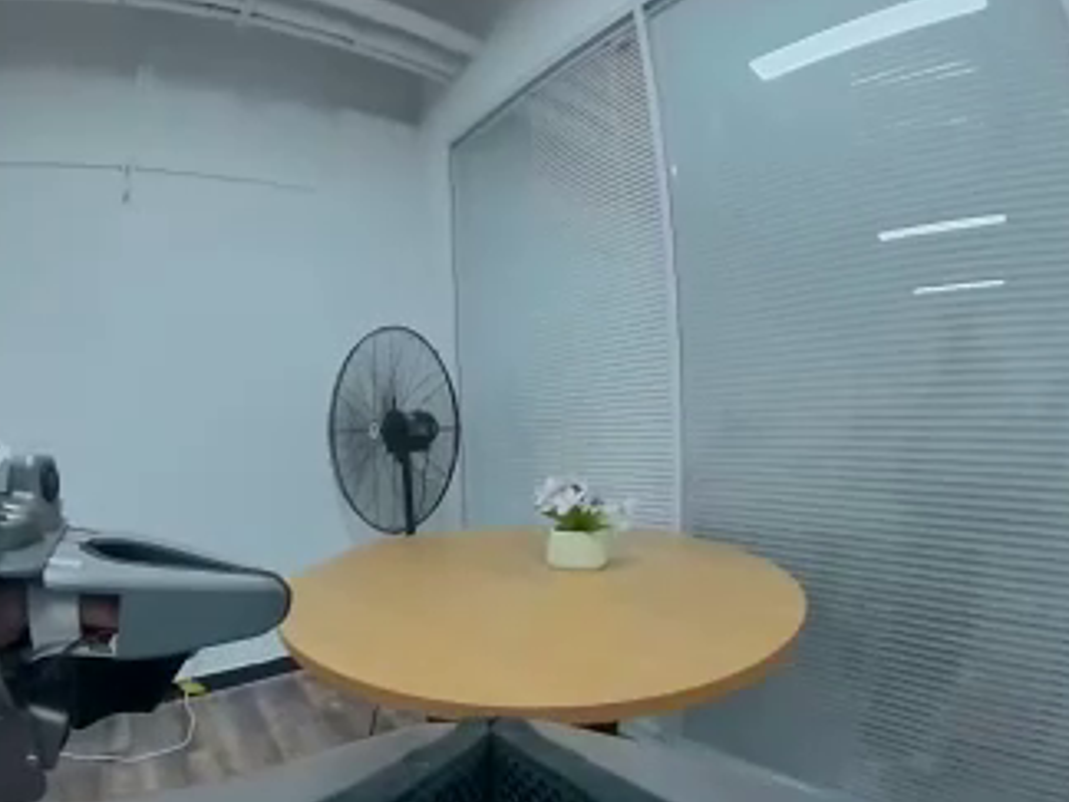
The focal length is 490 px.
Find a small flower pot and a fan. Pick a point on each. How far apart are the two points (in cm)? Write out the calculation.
Small flower pot: at (572, 552), depth ≈ 97.8 cm
Fan: at (390, 410), depth ≈ 189.1 cm
Offset in the image plane ≈ 68.3 cm
Depth offset = 189.1 − 97.8 = 91.3 cm
Distance = √(offset in the image plane² + depth offset²) = √(68.3² + 91.3²) = 114.0 cm
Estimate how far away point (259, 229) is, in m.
1.818
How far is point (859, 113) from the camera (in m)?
0.825
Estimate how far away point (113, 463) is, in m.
1.571
